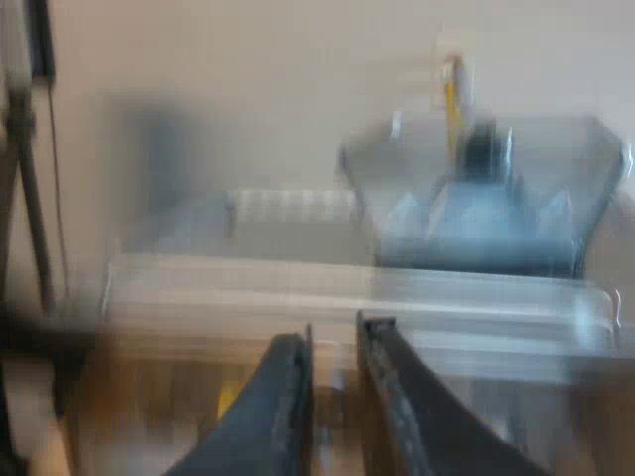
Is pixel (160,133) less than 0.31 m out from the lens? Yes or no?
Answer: No
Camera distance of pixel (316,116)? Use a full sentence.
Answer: Along the camera's viewing axis, pixel (316,116) is 0.562 m out.
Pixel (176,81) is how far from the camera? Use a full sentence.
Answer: From the lens, pixel (176,81) is about 0.576 m away.
